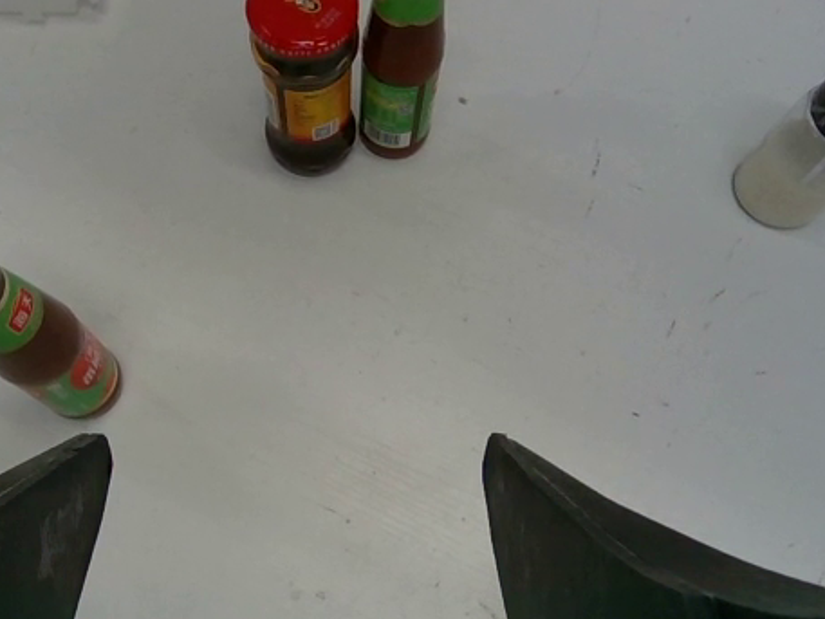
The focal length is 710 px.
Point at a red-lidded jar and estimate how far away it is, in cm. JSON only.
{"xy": [300, 4], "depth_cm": 40.4}
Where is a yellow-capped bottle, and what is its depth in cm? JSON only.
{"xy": [20, 329], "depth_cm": 34.8}
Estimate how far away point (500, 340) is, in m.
0.48
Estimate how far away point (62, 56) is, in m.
0.56
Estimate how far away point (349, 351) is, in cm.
48.2
